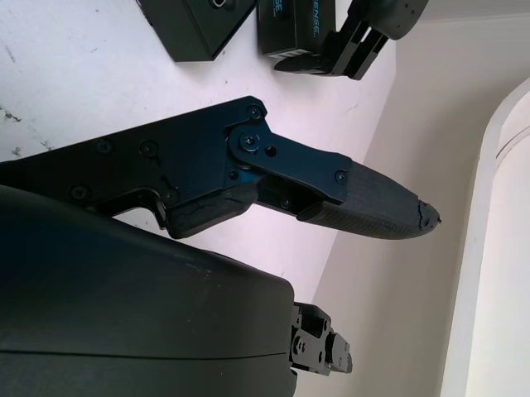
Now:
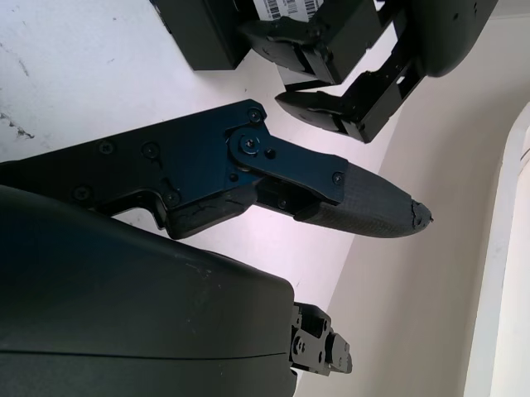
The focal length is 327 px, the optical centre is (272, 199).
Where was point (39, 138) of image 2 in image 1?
[25, 122]
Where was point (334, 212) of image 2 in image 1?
on the gripper
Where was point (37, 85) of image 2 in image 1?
[23, 71]
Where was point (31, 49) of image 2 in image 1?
[17, 36]
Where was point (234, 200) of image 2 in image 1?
on the gripper
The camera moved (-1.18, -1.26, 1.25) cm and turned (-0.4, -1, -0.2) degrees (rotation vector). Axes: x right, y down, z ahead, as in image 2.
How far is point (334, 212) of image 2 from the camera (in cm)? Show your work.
In image 1: it moves with the camera, so can't triangulate
Depth ≈ 9.6 cm
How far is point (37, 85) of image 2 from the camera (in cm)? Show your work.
In image 1: (23, 71)
Lens distortion: small
Corrected for the turn = (23, 71) rotated by (0.4, 1, 0.2) degrees = (32, 69)
Disparity in y = 69 - 85 = -16 px
Pixels from centre = 69 - 199 = -130 px
Depth = (focal length · move down - pixels from centre · move ahead) / disparity = (327 · (-1.26) - (-130) · 1.25) / (-16) = (-412.02 - (-162.5)) / (-16) = -249.52 / (-16) = 15.6 cm
